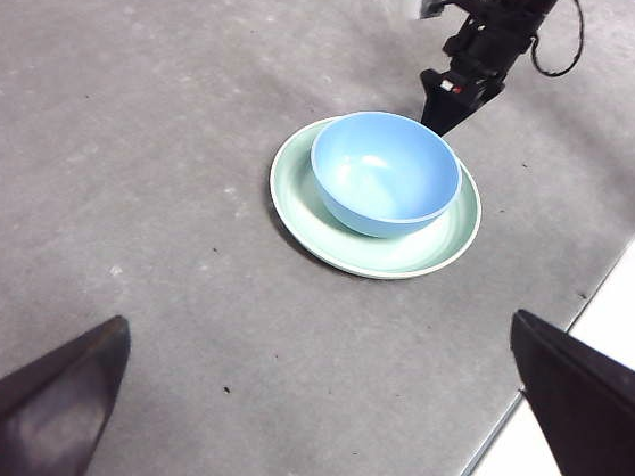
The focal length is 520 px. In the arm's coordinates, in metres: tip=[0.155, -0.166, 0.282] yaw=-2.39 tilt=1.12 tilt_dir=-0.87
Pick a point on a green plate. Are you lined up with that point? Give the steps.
Green plate: at (314, 228)
Spot straight below the gripper: below the image
Offset right in the image: about 0.014 m
Offset up in the image: about 0.242 m
Image right, in the arm's axes = (cos(yaw), sin(yaw)) = (cos(-2.39), sin(-2.39)) = (-0.731, -0.683)
Image up, in the arm's axes = (-sin(yaw), cos(yaw)) = (0.683, -0.731)
Move = offset right * image right + offset up * image up = 0.014 * (-0.731, -0.683) + 0.242 * (0.683, -0.731) = (0.155, -0.186) m
Goal = tip + move = (0.155, -0.166) + (0.155, -0.186) = (0.310, -0.352) m
Length of the move = sqrt(0.155^2 + (-0.186)^2) = 0.242 m
Lined up (within 0.02 m)? 0.242 >= 0.02, so no
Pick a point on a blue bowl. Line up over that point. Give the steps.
Blue bowl: at (385, 171)
Spot straight below the gripper: below the image
Offset right in the image: about 0.086 m
Offset up in the image: about 0.322 m
Image right, in the arm's axes = (cos(yaw), sin(yaw)) = (cos(-2.39), sin(-2.39)) = (-0.731, -0.683)
Image up, in the arm's axes = (-sin(yaw), cos(yaw)) = (0.683, -0.731)
Move = offset right * image right + offset up * image up = 0.086 * (-0.731, -0.683) + 0.322 * (0.683, -0.731) = (0.157, -0.294) m
Goal = tip + move = (0.155, -0.166) + (0.157, -0.294) = (0.312, -0.460) m
Length of the move = sqrt(0.157^2 + (-0.294)^2) = 0.333 m
Lined up already (within 0.02 m)? 0.333 >= 0.02, so no
